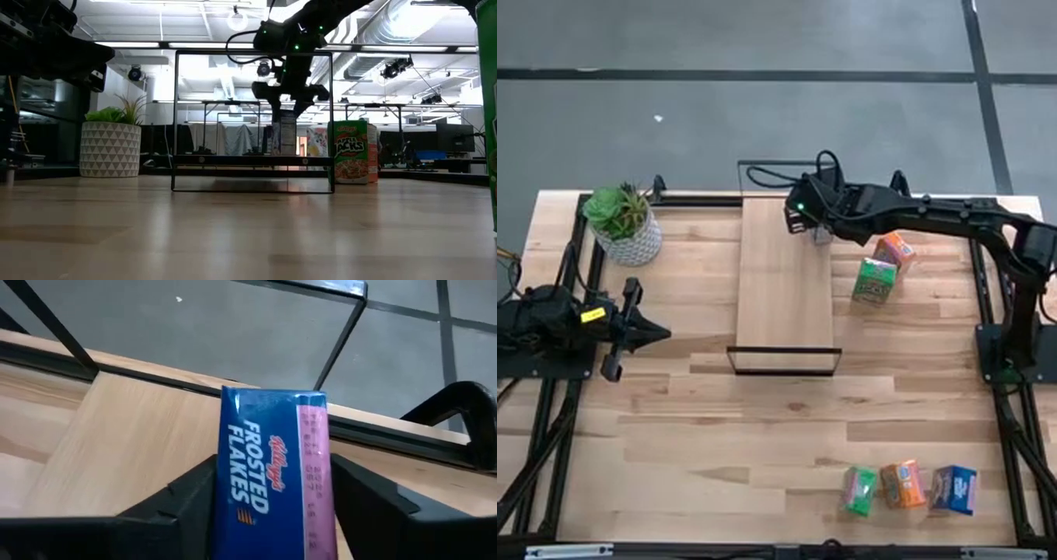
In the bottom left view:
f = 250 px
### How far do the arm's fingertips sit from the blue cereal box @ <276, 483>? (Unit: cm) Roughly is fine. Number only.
3

